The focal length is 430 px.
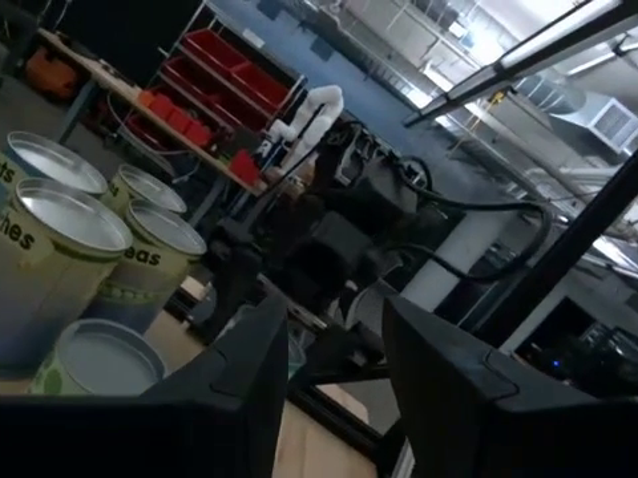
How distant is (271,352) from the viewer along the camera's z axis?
3.06 inches

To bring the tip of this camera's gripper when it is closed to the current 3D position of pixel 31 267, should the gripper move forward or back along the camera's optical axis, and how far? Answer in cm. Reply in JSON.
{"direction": "forward", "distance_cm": 10.2}

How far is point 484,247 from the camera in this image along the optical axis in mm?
4737

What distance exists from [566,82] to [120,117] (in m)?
3.481

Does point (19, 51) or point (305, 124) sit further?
point (19, 51)

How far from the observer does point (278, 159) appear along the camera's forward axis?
2.727 metres

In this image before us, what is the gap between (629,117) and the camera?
10.271 ft

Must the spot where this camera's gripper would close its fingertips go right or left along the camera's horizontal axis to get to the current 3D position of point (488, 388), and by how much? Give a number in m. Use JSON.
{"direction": "right", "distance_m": 0.019}

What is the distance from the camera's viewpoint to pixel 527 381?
65mm

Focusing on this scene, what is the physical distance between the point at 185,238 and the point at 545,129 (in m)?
4.332

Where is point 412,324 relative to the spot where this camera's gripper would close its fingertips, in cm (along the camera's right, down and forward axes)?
(1.3, -0.3, -2.2)

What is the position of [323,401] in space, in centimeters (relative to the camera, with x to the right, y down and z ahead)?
(0.8, 30.2, 79.4)

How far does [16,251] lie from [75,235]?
0.095ft

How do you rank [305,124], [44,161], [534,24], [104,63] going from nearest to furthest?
[44,161] < [305,124] < [534,24] < [104,63]

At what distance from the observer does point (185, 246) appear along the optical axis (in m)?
0.314

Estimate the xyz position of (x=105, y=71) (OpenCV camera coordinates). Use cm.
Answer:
(-153.2, -120.7, 302.0)

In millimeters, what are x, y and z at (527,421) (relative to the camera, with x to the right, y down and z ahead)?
(25, 22, 53)

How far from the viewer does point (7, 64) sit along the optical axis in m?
3.517

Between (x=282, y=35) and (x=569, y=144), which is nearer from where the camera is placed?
(x=569, y=144)

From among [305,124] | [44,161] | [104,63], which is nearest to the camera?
[44,161]

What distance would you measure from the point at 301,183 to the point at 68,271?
2.315m

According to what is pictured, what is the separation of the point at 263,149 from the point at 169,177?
3.726 feet

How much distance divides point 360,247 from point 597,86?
3.824 meters

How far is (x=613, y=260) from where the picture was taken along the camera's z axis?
175.14 inches

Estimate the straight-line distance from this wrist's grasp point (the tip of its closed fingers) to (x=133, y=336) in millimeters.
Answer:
187

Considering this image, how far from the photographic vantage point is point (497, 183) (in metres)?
4.659

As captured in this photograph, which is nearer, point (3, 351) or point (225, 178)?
point (3, 351)
